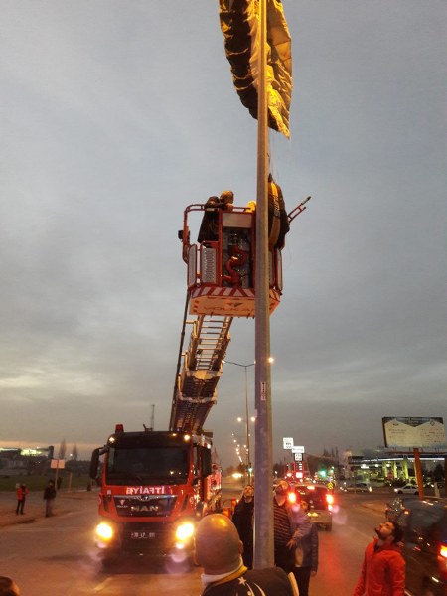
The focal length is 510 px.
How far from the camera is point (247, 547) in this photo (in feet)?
25.8

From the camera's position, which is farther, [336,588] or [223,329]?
[223,329]

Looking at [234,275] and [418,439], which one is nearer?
[234,275]

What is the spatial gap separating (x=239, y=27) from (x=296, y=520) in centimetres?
745

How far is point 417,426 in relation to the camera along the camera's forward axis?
4366 cm

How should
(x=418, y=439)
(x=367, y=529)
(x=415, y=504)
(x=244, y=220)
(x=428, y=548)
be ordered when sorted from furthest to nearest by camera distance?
(x=418, y=439)
(x=367, y=529)
(x=244, y=220)
(x=415, y=504)
(x=428, y=548)

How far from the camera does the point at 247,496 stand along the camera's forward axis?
8.23 m

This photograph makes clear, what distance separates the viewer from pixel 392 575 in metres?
5.07

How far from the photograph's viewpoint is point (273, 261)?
30.1 feet

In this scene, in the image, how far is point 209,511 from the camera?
13867 millimetres

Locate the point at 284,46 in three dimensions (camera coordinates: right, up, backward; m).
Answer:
(1.10, 4.54, -9.21)

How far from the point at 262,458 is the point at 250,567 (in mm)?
3069

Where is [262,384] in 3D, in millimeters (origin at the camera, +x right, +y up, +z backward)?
(459, -1017, -5973)

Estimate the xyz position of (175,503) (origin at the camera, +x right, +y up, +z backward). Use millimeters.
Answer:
(-985, -4194, -10438)

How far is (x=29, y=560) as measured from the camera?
38.8ft

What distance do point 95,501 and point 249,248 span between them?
35.2 metres

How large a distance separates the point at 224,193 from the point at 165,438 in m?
5.54

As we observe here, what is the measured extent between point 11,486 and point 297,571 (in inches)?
3266

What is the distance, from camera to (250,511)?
805 centimetres

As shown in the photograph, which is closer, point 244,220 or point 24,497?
point 244,220

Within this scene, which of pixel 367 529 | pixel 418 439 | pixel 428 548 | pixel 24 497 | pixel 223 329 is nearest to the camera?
pixel 428 548

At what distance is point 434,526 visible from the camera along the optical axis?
6.78 metres

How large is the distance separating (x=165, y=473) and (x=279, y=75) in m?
8.27
